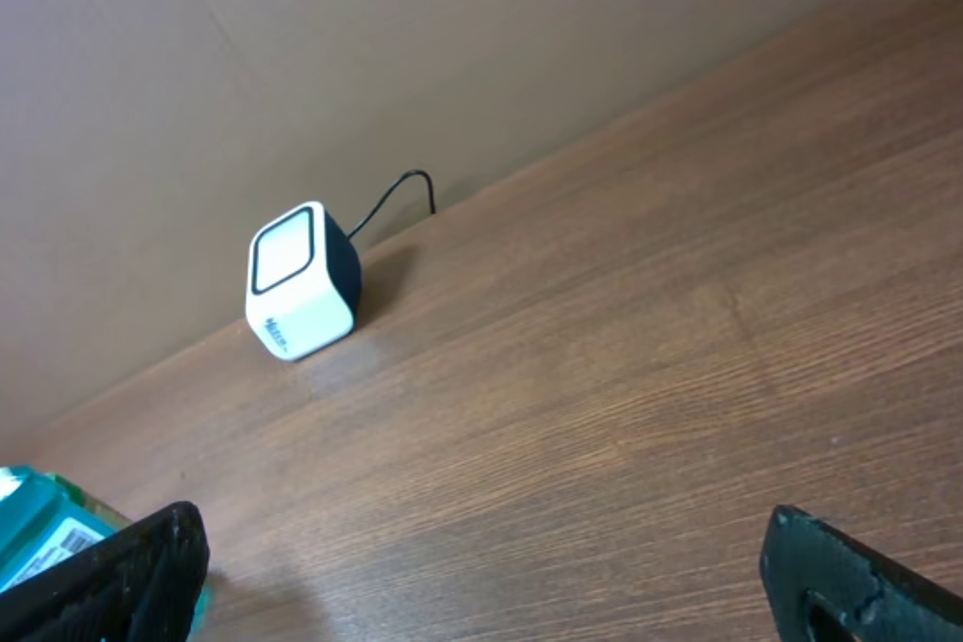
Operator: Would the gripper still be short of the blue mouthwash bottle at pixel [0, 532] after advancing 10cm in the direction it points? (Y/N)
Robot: Y
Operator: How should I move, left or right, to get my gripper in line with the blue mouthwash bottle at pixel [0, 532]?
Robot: left
